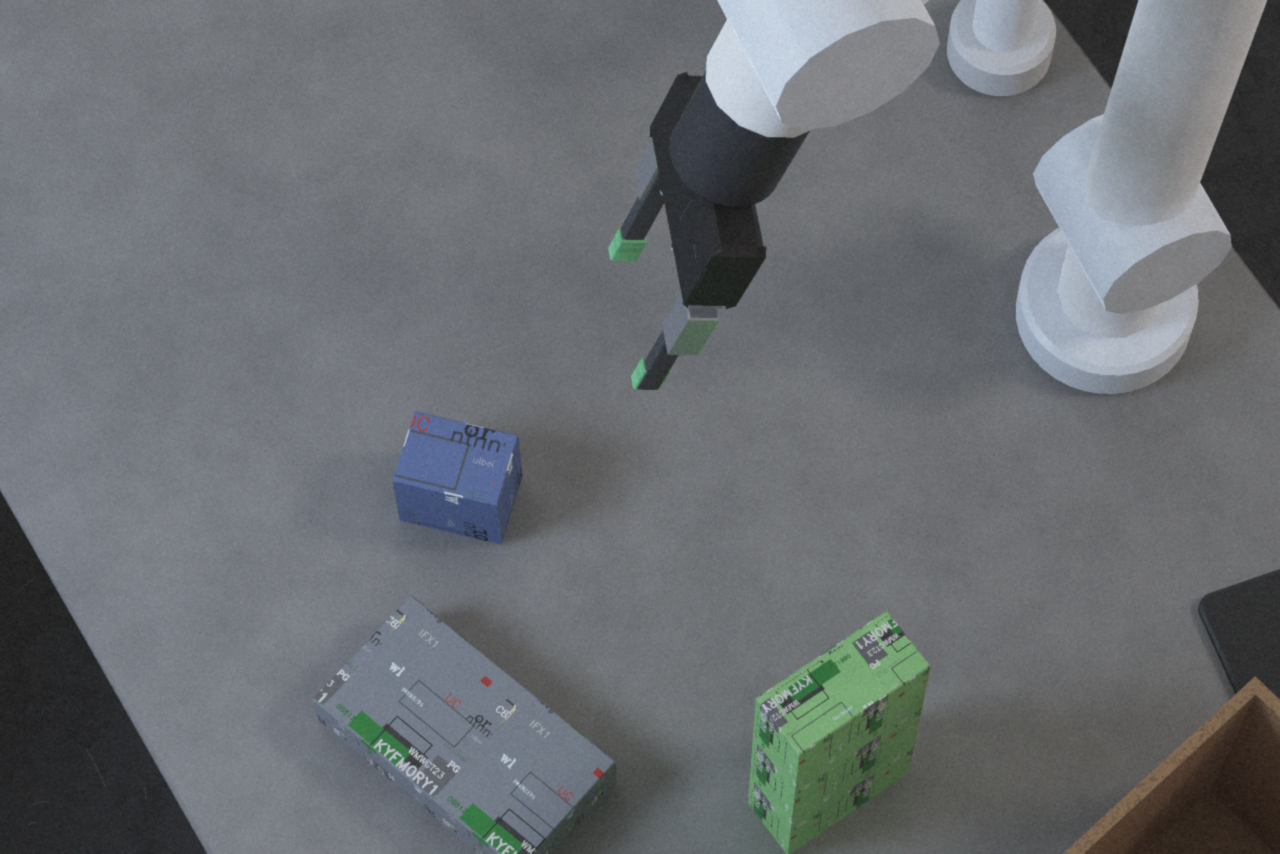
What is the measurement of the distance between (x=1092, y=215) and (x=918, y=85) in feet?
0.869

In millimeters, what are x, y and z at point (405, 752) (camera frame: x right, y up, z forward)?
(-137, -190, 1961)

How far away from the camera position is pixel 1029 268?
2.093m

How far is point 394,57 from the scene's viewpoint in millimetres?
2199

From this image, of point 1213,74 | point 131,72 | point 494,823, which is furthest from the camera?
point 131,72

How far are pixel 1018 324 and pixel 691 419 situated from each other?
21.5 centimetres

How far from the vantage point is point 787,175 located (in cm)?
216.1

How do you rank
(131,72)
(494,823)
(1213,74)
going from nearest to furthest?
(1213,74) → (494,823) → (131,72)

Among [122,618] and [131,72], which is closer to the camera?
[122,618]

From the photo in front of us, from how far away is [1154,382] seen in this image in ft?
6.885

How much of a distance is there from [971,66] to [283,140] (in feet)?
1.466

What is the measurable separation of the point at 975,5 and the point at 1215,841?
56.7 centimetres

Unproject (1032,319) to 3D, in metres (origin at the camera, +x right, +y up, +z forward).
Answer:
(0.243, 0.067, 2.079)

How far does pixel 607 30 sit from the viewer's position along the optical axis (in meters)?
2.207

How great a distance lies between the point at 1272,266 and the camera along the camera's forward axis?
287.3 cm

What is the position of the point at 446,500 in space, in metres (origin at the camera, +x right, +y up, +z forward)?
(-0.116, -0.044, 2.012)

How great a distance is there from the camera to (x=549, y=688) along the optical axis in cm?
201.7

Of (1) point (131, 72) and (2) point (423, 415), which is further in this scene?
(1) point (131, 72)

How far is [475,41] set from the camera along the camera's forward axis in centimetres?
220.4

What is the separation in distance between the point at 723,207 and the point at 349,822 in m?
0.503

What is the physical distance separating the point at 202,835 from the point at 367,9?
0.572 meters

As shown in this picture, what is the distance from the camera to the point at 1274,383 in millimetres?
2098
